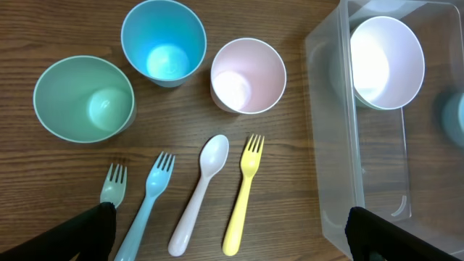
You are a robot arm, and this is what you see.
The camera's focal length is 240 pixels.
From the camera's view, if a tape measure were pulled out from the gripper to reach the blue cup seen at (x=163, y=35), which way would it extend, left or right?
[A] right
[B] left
[B] left
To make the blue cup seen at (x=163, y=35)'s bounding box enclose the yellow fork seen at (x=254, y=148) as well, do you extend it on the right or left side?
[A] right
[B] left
[A] right
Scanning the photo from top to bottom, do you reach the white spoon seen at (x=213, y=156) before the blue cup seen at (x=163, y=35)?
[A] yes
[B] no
[B] no
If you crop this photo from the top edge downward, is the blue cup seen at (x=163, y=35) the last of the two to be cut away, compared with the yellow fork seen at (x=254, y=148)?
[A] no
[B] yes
[A] no
